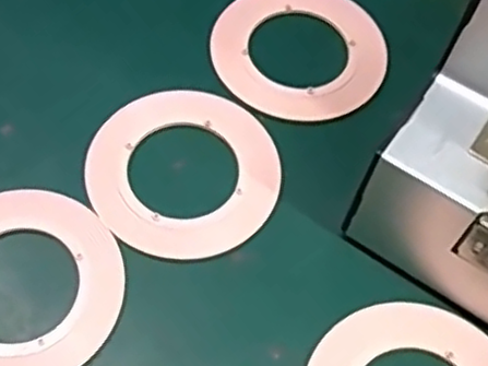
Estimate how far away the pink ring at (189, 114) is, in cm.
39.1
